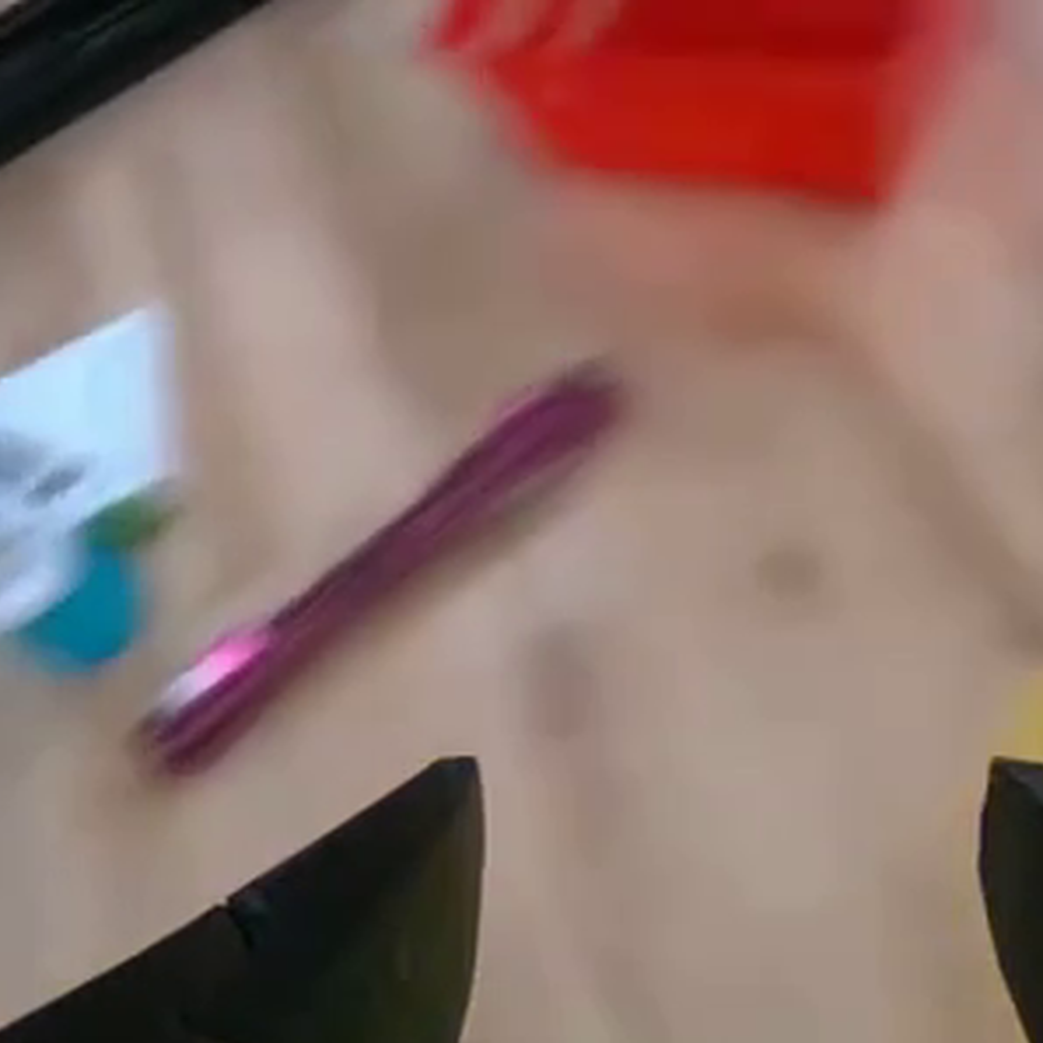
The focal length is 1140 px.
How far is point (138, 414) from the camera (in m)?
0.372
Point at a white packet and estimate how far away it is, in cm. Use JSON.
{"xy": [22, 491], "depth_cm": 36.9}
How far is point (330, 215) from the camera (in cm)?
40.6
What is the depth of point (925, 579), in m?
0.276
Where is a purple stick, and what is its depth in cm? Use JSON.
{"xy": [383, 561], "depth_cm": 31.9}
